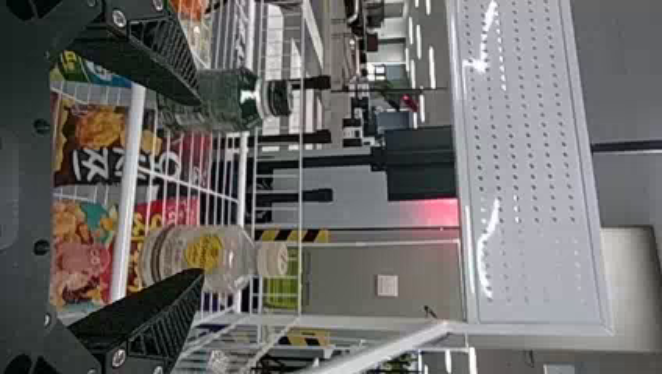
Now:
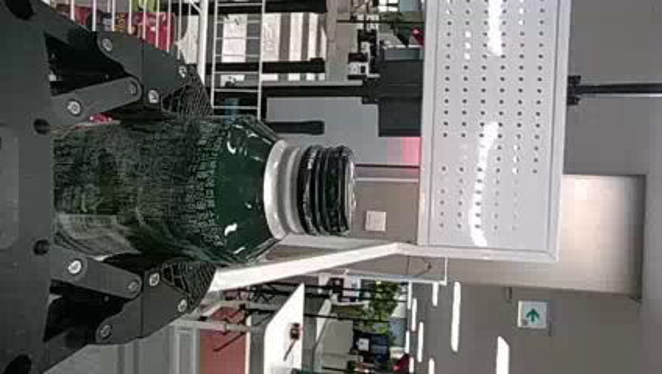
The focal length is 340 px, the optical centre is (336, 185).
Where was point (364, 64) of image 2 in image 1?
[358, 129]
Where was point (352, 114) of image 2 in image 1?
[361, 181]
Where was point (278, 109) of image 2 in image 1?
[284, 178]
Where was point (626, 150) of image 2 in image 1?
[628, 202]
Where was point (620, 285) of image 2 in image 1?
[653, 345]
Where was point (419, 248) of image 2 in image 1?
[469, 325]
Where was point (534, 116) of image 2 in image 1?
[566, 188]
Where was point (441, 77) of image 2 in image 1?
[473, 156]
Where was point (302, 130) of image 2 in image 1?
[310, 198]
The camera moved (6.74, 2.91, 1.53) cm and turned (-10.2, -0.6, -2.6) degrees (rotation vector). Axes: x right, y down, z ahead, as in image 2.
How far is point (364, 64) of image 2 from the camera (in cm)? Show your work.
Same point in image 1: (358, 129)
Lens distortion: small
Corrected for the turn = (358, 129) rotated by (10.2, 0.6, 2.6) degrees = (367, 65)
Disparity in x = 367 - 364 = 3 px, too small to triangulate
Depth by eye: about 849.6 cm
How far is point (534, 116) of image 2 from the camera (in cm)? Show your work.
Same point in image 1: (566, 188)
Lens distortion: small
Corrected for the turn = (566, 188) rotated by (10.2, 0.6, 2.6) degrees = (575, 138)
Disparity in x = 575 - 534 = 41 px
Pixels from centre = 575 - 336 = 239 px
Depth = (focal length * move right - pixels from centre * move ahead) / disparity = (340 * 6.74 - 239 * 1.53) / 41 = (2291.6 - 365.67) / 41 = 1925.93 / 41 = 47.0 cm
